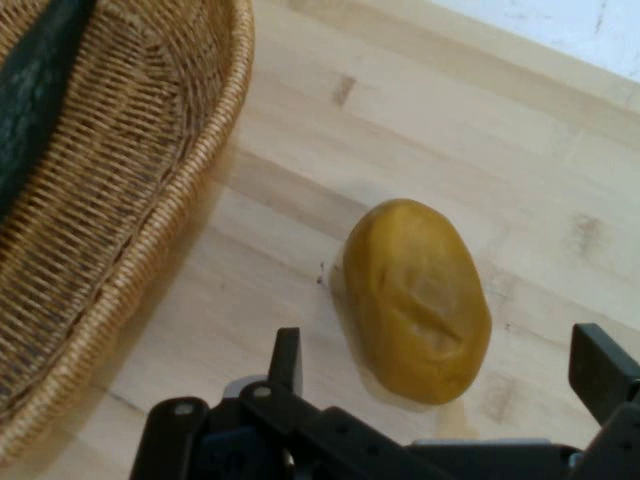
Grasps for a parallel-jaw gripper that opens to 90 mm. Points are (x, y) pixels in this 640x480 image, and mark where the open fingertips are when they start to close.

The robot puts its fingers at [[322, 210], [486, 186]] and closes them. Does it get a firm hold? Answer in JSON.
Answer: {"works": false, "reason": "slips"}

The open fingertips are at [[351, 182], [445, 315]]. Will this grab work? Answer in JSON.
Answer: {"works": false, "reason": "finger_hits_object"}

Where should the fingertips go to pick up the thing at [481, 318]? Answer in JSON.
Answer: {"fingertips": [[333, 325], [492, 285]]}

